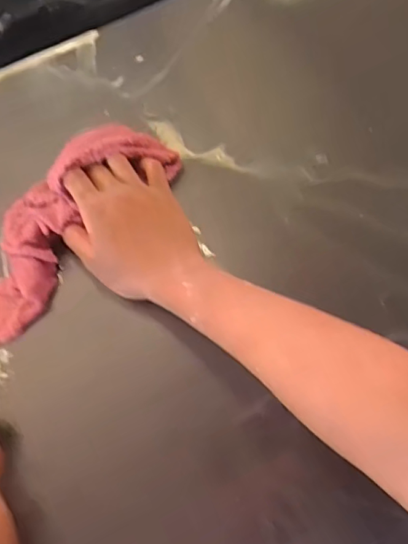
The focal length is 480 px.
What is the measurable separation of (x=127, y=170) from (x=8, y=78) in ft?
0.80

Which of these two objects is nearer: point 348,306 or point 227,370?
point 227,370

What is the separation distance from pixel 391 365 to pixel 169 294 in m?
0.20

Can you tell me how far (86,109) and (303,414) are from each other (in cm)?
44.7

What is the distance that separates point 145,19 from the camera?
655 mm

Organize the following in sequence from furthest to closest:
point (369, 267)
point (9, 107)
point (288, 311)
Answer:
point (9, 107) → point (369, 267) → point (288, 311)

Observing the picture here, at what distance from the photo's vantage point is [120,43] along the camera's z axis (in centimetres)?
64.5

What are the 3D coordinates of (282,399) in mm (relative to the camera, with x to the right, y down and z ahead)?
(60, 97, 355)

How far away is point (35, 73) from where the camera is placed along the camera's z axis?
0.62 m

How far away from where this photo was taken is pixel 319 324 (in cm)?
31.6

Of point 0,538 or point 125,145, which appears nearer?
point 0,538

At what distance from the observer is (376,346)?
293 millimetres

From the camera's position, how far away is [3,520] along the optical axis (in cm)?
37.5

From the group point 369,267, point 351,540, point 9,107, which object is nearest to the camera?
point 351,540

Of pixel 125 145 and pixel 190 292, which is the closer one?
pixel 190 292

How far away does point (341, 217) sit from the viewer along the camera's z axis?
49.4 cm

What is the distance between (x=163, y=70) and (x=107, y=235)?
26.8 cm

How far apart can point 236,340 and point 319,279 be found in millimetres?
186

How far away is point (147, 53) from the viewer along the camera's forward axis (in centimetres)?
62.7

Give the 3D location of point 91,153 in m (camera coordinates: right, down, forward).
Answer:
(-0.102, -0.107, 0.478)

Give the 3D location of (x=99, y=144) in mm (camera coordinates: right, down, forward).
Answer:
(-95, -116, 482)

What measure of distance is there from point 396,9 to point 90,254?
0.64 meters

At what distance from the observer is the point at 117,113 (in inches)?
23.84
